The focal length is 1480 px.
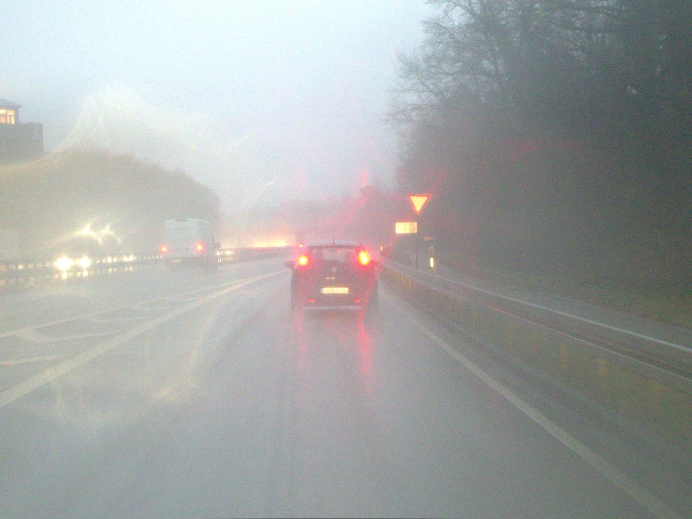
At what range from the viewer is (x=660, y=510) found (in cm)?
854

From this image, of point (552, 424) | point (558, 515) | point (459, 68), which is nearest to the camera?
point (558, 515)

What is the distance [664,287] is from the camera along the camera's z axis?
32374mm

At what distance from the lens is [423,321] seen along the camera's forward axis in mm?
48161

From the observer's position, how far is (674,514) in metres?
8.36

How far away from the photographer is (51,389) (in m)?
15.3

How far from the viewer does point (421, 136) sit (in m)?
48.1

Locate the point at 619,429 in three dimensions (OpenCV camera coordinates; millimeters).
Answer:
(2242, 1386, 12181)

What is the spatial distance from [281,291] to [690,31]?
15.0 m

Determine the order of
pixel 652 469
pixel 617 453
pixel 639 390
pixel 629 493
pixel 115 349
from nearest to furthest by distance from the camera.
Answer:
pixel 629 493, pixel 652 469, pixel 617 453, pixel 639 390, pixel 115 349

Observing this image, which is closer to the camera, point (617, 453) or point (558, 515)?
point (558, 515)

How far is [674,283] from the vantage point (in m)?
33.3

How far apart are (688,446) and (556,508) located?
95.3 inches

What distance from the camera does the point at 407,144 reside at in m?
48.0

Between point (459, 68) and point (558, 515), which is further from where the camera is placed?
point (459, 68)

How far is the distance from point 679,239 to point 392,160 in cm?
1174

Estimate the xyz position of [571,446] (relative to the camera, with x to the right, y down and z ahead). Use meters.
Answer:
(1.69, 1.39, 11.13)

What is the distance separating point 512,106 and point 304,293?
22.4 meters

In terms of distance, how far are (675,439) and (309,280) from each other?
16433 mm

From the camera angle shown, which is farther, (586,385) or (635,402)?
(586,385)

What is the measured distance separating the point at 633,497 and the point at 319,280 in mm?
18348

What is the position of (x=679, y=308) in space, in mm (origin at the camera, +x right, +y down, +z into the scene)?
(6526, 946, 29079)

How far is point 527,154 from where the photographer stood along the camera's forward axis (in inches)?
1880
